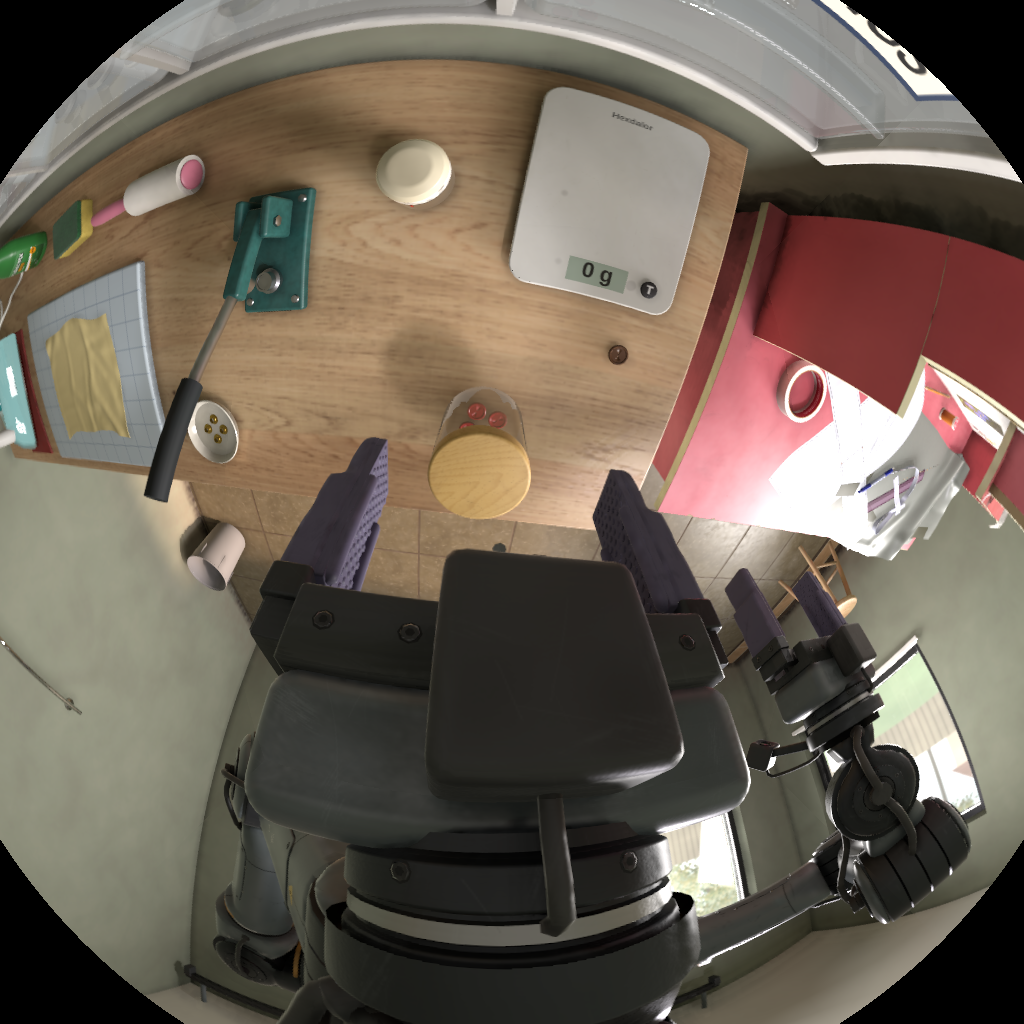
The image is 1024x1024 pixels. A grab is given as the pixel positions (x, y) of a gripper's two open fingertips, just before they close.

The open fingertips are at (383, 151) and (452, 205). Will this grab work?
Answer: Yes

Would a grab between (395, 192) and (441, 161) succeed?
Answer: No

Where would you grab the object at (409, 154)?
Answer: [[382, 205], [455, 150]]

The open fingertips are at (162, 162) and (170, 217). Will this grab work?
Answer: Yes

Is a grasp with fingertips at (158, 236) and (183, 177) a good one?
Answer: No

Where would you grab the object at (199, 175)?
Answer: [[167, 220], [171, 154]]

